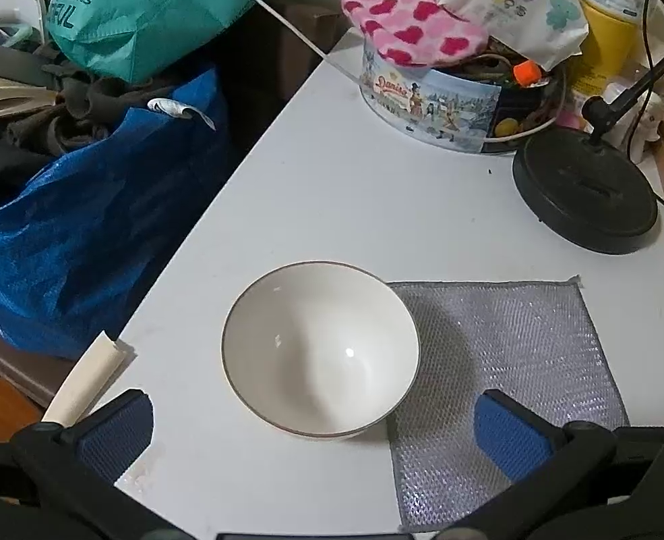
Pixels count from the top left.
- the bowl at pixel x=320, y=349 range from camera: 13.3 in.
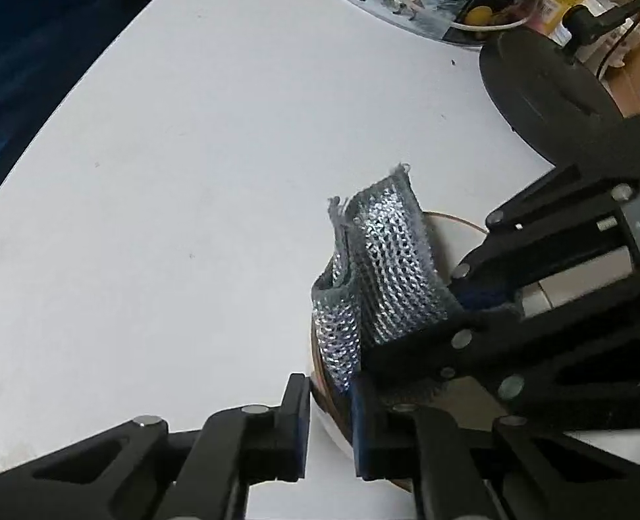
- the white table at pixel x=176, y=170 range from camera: 9.4 in.
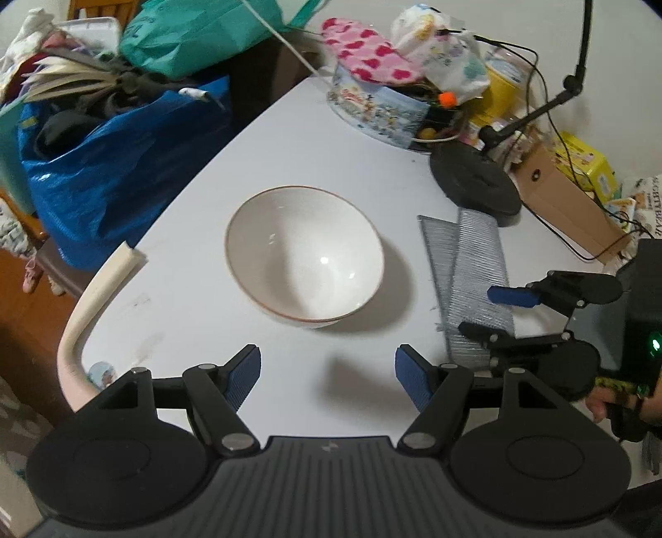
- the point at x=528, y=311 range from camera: 12.9 in.
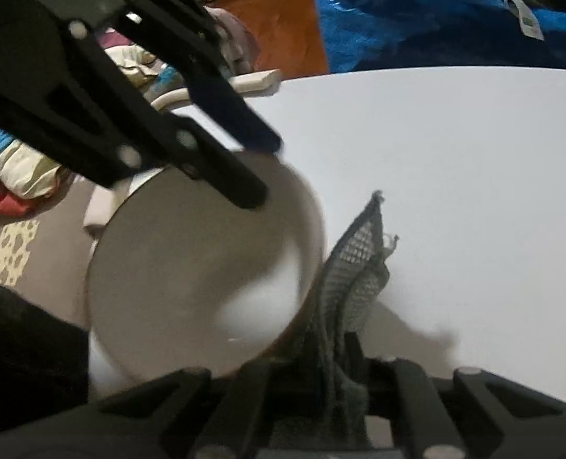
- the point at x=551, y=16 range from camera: 12.0 in.
